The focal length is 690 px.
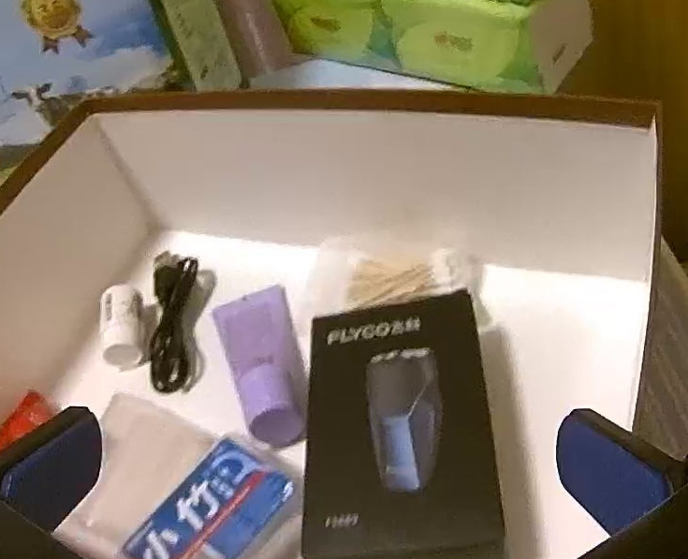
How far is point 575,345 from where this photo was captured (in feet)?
1.128

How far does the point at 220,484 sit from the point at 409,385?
0.314ft

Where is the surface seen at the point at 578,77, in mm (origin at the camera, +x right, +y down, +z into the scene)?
(186, -158, 517)

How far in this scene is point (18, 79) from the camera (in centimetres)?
46.7

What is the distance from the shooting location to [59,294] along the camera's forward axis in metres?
0.414

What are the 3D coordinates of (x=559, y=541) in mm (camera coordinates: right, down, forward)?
(93, 114, 279)

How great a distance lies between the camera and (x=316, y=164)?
381 millimetres

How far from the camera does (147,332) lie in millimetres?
417

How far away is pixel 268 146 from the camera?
0.385 metres

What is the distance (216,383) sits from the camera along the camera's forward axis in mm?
385

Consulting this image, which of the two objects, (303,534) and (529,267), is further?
(529,267)

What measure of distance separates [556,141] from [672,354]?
0.404 ft

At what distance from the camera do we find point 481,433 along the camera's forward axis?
0.276 metres

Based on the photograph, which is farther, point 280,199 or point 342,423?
point 280,199

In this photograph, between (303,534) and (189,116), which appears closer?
(303,534)

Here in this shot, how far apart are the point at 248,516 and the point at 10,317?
0.195 meters

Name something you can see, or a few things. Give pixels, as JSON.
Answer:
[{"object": "open box", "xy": [646, 255]}]

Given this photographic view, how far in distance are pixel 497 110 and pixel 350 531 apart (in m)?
0.195
